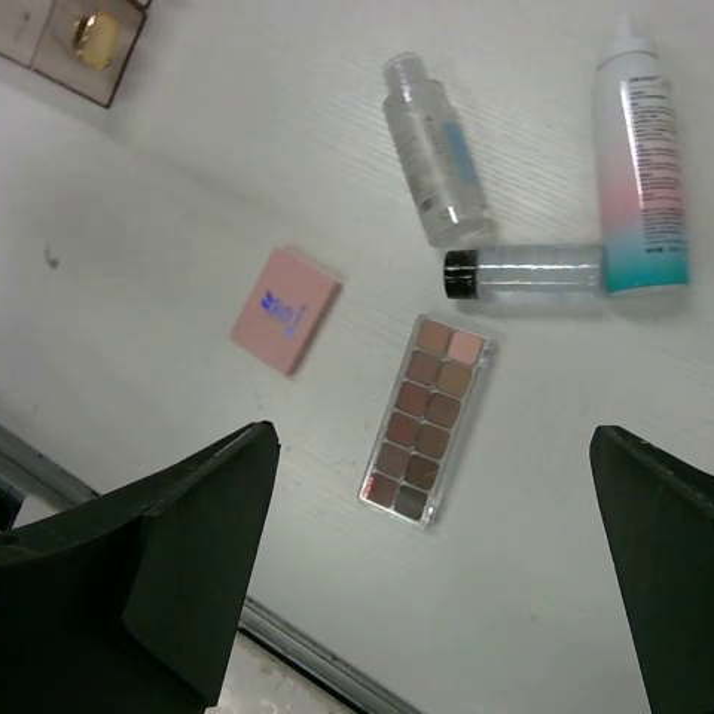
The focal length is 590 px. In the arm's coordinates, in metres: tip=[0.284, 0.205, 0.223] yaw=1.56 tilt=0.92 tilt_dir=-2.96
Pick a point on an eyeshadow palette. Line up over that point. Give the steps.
Eyeshadow palette: at (427, 418)
Spot straight below the gripper: (523, 403)
Offset right in the image ≈ -0.060 m
Offset up in the image ≈ -0.010 m
Image right, in the arm's axes = (cos(yaw), sin(yaw)) = (cos(1.56), sin(1.56)) = (0.011, 1.000)
Image up, in the arm's axes = (-sin(yaw), cos(yaw)) = (-1.000, 0.011)
Move = offset right * image right + offset up * image up = -0.060 * (0.011, 1.000) + (-0.010) * (-1.000, 0.011) = (0.009, -0.060) m
Goal = tip + move = (0.284, 0.205) + (0.009, -0.060) = (0.293, 0.145) m
Length of the move = sqrt(0.009^2 + (-0.060)^2) = 0.061 m
Lined up to begin with (within 0.02 m)? 0.061 >= 0.02, so no
